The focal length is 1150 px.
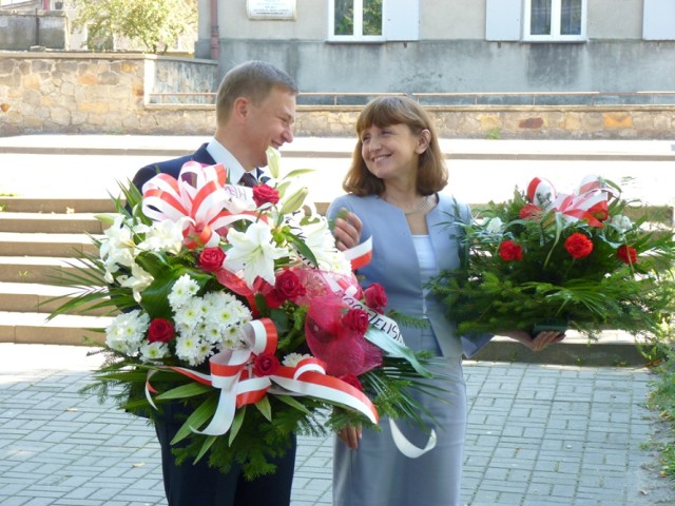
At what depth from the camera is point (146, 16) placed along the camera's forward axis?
28.1 m

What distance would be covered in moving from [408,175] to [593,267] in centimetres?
71

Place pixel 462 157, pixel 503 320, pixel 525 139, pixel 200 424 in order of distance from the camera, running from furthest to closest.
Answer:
pixel 525 139 → pixel 462 157 → pixel 503 320 → pixel 200 424

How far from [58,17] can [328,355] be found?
24.7 meters

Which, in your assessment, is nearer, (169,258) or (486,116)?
(169,258)

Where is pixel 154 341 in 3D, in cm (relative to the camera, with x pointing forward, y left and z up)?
(279, 44, -21)

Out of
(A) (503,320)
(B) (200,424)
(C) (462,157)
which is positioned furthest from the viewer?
(C) (462,157)

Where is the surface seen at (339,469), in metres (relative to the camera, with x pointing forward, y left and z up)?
(3.83, -0.01, -0.72)

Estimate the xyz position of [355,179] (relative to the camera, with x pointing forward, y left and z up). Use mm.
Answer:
(3898, -63, 249)

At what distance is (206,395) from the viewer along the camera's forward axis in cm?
284

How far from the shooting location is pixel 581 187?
3820 millimetres

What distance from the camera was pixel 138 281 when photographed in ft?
9.33

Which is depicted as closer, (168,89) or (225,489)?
(225,489)

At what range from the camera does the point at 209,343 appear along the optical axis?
2.76m

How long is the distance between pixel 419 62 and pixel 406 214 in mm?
22114

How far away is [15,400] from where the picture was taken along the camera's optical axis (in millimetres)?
7395

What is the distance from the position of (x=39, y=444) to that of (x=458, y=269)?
3.55 meters

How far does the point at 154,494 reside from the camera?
5.68 m

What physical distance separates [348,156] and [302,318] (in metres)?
15.0

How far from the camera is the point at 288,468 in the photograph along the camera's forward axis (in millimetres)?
3471

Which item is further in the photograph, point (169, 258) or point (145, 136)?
point (145, 136)

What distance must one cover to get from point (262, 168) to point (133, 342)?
111cm

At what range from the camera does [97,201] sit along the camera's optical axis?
10938 mm
